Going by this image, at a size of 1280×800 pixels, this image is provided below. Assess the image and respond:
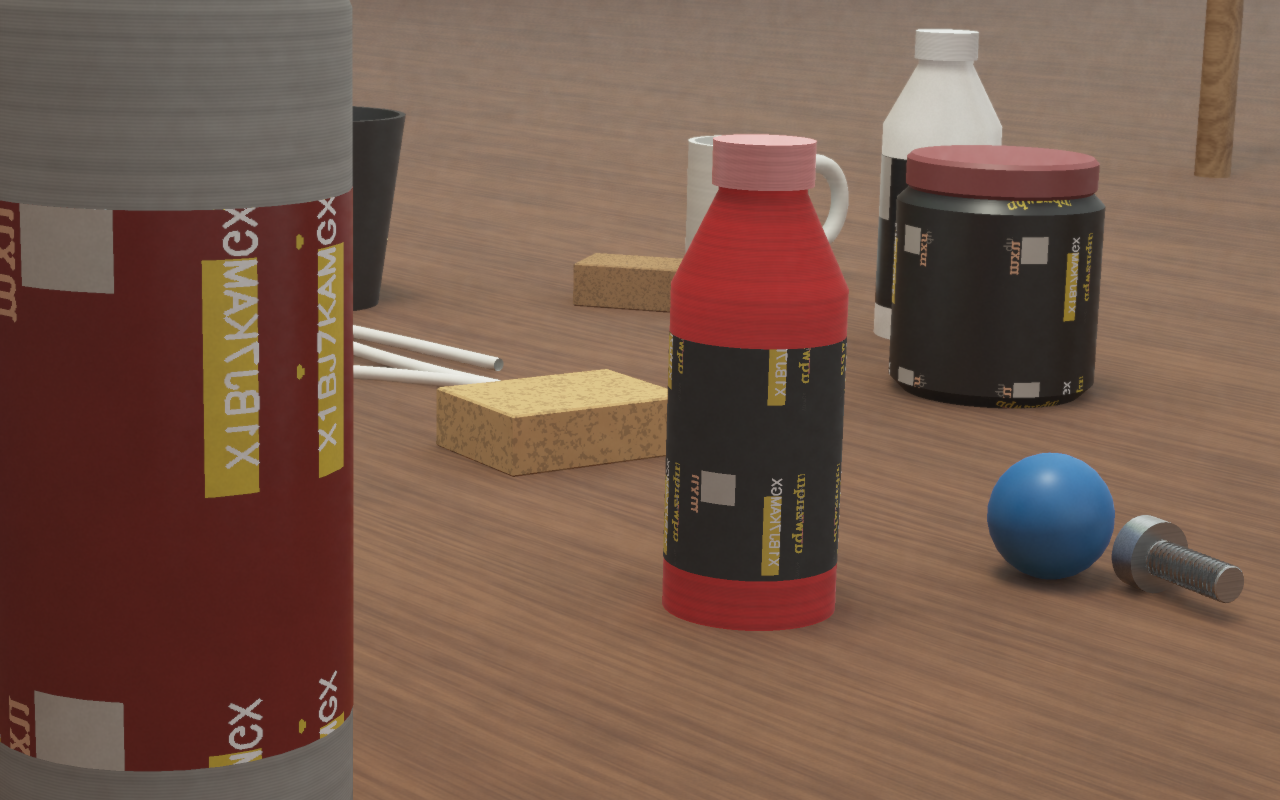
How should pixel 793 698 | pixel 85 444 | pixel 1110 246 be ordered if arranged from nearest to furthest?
1. pixel 85 444
2. pixel 793 698
3. pixel 1110 246

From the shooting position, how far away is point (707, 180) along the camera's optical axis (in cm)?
125.3

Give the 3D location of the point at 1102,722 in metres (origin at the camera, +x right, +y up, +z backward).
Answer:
(0.121, -0.084, -0.624)

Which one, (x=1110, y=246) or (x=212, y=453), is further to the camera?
(x=1110, y=246)

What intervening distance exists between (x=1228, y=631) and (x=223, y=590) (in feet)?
1.160

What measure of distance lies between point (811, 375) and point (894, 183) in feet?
1.543

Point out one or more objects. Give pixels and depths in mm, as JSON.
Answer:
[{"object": "bottle", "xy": [755, 399], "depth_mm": 678}, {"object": "bolt", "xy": [1170, 562], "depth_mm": 727}]

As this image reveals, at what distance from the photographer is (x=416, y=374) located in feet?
3.339

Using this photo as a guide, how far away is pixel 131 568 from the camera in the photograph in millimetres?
455

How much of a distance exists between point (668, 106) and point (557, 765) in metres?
1.801

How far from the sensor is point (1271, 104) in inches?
100.12

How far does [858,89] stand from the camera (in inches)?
102.43

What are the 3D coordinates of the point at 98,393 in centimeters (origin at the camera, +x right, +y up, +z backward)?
(-10.2, 0.1, -44.8)

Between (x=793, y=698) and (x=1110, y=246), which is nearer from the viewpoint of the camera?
(x=793, y=698)

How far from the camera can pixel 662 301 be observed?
47.51 inches

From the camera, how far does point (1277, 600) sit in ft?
2.416

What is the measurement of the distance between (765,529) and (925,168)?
350 millimetres

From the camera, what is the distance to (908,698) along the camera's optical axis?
0.638 meters
